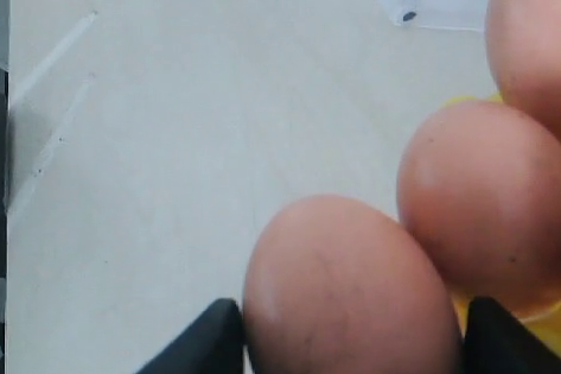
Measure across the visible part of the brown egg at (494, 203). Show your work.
Actual size: about 4.1 cm
Edge pixels: (460, 291), (529, 116)
Size in the image = sqrt((529 - 460)^2 + (291 - 116)^2) = 188 px
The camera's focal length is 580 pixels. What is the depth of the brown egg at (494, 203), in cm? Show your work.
Depth = focal length * actual size / size in the image = 580 * 4.1 / 188 = 12.6 cm
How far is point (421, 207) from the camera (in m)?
0.13
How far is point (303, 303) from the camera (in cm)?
10.0
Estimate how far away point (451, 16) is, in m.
0.24
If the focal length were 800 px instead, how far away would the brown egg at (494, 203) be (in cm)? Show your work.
Depth = focal length * actual size / size in the image = 800 * 4.1 / 188 = 17.4 cm
